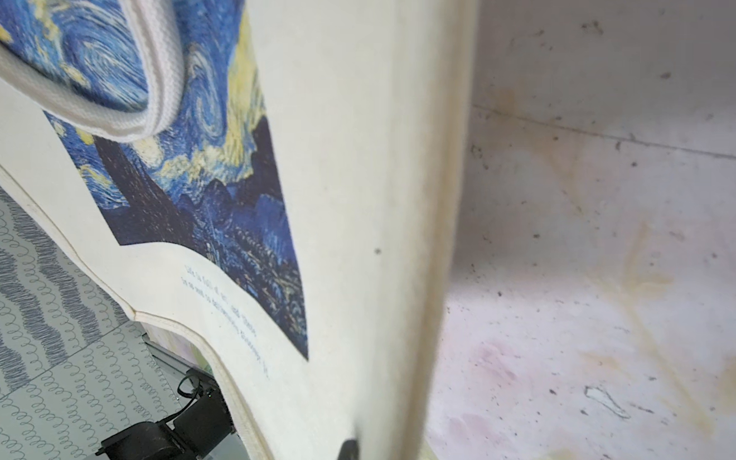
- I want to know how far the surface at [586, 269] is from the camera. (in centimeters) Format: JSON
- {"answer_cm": 14.1}
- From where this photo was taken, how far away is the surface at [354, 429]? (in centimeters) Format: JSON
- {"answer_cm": 8.2}
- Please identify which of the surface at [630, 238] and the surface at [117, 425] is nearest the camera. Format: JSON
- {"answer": "surface at [630, 238]"}
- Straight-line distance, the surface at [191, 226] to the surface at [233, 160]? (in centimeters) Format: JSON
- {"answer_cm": 6.8}
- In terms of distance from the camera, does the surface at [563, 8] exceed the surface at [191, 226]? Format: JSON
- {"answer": false}
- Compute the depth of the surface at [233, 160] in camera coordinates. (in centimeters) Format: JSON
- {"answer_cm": 13.4}
